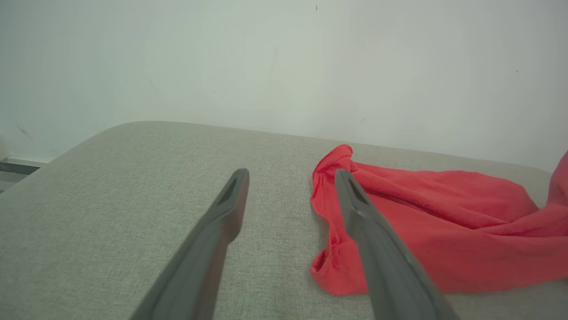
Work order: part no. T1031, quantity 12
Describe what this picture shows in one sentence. Two dark gripper fingers reach over a grey surface with a crumpled red cloth on the right and a pale wall behind.
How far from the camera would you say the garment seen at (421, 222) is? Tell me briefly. Depth: 20.5 cm.
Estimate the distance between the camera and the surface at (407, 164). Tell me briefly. 38.4 cm.
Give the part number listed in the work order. T1031
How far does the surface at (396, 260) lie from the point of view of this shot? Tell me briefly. That's 6.3 cm.
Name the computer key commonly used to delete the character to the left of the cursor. The Backspace key
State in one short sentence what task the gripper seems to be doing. The gripper seems to be getting ready to handle a red cloth.
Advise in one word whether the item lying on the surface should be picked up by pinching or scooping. Pinching
